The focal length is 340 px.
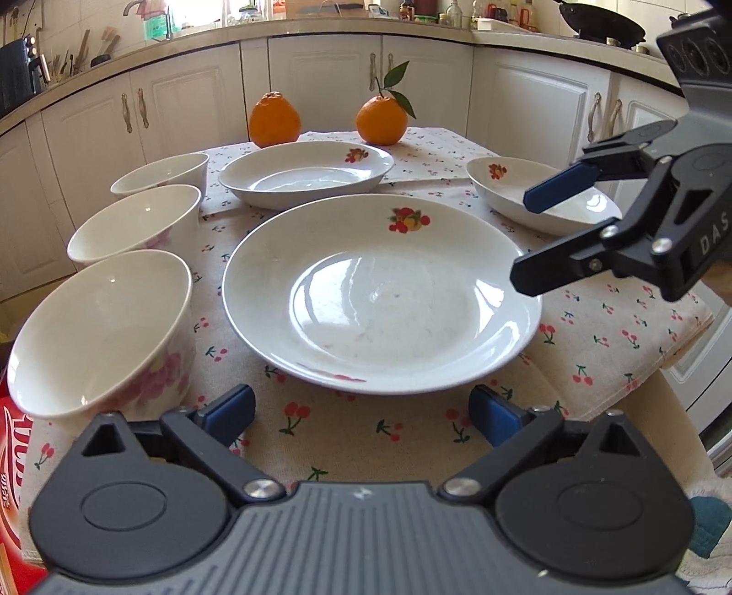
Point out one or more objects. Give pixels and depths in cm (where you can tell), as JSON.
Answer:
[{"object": "table", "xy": [411, 439], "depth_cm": 14.2}, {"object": "oval dish", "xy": [306, 173], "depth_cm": 38.2}, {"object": "small dish", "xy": [512, 197]}, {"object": "big plate", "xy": [381, 293], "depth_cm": 21.2}]

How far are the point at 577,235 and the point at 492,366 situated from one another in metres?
0.063

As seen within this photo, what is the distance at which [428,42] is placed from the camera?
0.922 meters

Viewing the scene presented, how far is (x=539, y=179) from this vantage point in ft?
1.207

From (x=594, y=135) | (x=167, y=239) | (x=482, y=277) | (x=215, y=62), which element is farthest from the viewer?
(x=215, y=62)

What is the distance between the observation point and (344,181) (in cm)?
36.1

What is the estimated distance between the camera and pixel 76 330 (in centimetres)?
14.2

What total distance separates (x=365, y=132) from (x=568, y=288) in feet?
1.279

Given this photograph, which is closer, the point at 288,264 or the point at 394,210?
the point at 288,264

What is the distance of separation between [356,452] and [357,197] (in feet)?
0.620

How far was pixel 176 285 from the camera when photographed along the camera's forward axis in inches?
5.98

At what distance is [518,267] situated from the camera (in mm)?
130

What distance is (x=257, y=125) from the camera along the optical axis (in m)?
0.436

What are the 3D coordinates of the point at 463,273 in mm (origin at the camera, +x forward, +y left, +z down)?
(222, -68, -22)

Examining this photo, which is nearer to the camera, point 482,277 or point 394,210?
point 482,277

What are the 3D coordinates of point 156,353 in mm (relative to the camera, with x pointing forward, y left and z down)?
(109, 76, 17)

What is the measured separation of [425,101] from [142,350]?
4.123 feet

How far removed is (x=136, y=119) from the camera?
80.2 centimetres
